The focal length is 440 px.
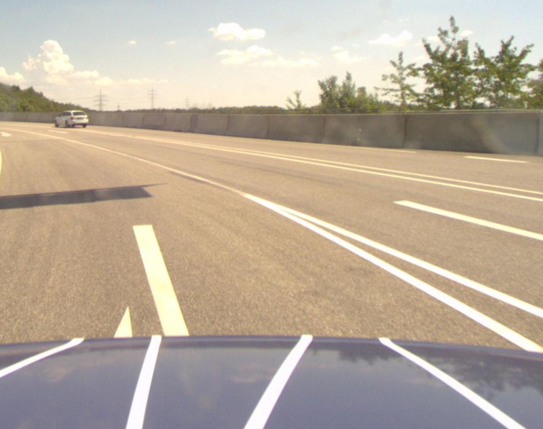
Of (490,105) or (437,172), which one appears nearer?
(437,172)

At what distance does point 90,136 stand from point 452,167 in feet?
64.7

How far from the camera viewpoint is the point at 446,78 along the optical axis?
1913 cm

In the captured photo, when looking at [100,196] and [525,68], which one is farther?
[525,68]

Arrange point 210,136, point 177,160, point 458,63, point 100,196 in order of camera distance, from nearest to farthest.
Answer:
point 100,196 < point 177,160 < point 458,63 < point 210,136

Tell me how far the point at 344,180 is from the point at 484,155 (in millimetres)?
6241

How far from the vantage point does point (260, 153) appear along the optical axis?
51.3ft

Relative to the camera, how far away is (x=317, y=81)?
976 inches

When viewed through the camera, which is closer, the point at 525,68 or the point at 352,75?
the point at 525,68

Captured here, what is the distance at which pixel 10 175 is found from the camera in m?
10.5

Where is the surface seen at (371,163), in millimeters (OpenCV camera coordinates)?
(2521, -1441, 12950)

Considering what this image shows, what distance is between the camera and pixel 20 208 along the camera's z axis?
7.33 meters

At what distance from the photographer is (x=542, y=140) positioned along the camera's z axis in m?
13.7

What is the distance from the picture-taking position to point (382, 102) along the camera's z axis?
25559mm

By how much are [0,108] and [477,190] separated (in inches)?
2920

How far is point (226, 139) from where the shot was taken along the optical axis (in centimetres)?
2214

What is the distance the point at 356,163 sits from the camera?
1298cm

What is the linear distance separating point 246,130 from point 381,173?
12.6 m

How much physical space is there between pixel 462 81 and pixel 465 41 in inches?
64.3

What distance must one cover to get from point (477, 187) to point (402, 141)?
689 cm

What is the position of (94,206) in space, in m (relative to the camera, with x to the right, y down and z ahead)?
(-3.12, -0.07, 7.53)

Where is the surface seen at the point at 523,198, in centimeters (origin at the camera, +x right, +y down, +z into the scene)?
(393, -38, 866)

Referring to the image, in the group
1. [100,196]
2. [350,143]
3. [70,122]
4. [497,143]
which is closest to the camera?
[100,196]
